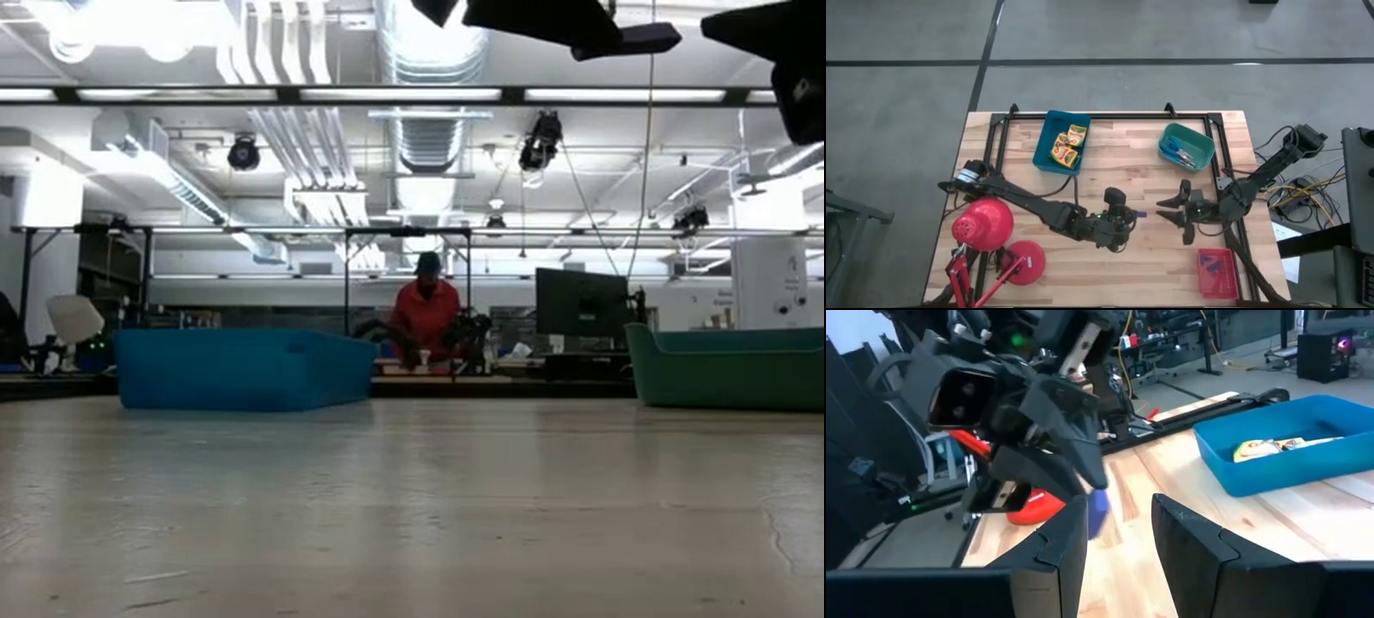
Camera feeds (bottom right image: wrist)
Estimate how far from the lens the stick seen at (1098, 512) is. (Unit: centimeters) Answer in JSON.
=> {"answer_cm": 14.8}
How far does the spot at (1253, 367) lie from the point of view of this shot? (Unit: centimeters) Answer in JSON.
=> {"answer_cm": 390.0}
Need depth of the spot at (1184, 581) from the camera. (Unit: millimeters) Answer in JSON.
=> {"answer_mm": 80}
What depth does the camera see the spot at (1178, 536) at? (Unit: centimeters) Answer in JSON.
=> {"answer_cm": 8.2}
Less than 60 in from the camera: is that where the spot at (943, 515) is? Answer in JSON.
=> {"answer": false}
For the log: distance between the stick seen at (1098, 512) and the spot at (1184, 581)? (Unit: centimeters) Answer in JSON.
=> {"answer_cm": 7.3}
